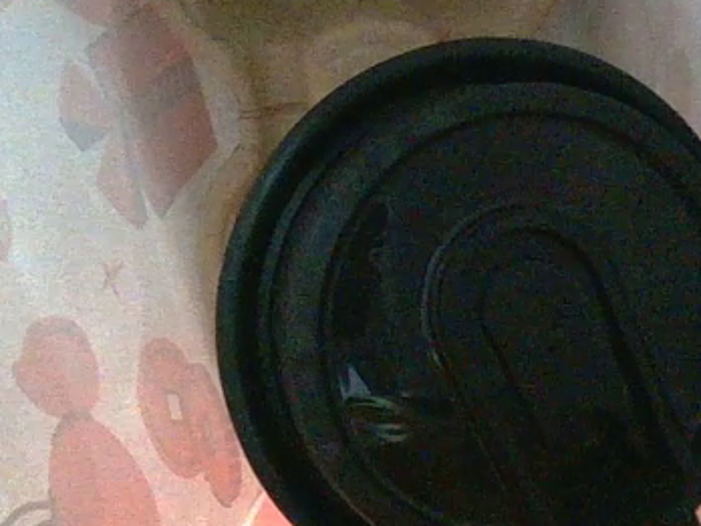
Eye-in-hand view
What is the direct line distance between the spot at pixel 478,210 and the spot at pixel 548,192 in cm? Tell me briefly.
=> About 1.0 cm.
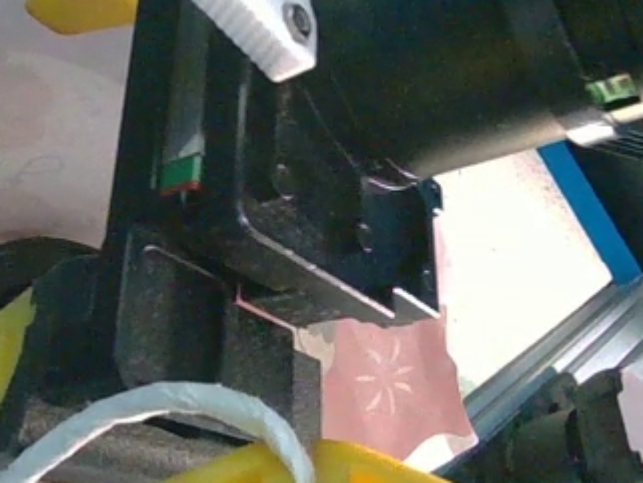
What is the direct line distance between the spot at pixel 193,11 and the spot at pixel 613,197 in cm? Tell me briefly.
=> About 77.3 cm.
